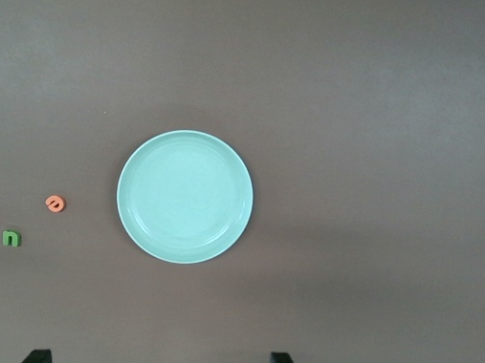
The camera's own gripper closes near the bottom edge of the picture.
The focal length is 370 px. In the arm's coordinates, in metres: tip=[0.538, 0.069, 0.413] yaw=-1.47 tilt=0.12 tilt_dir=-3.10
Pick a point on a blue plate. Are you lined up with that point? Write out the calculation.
Blue plate: at (185, 185)
Spot straight below the gripper: (180, 203)
Error right in the image ≈ 0.007 m
Error up in the image ≈ 0.027 m
Image right, in the arm's axes = (cos(yaw), sin(yaw)) = (cos(-1.47), sin(-1.47)) = (0.101, -0.995)
Image up, in the arm's axes = (-sin(yaw), cos(yaw)) = (0.995, 0.101)
Move = error right × image right + error up × image up = 0.007 × (0.101, -0.995) + 0.027 × (0.995, 0.101) = (0.028, -0.004) m
Goal = tip + move = (0.538, 0.069) + (0.028, -0.004) = (0.566, 0.065) m
Length of the move = √(0.028² + (-0.004)²) = 0.028 m
Lined up (within 0.02 m)? 0.028 ≥ 0.02, so no
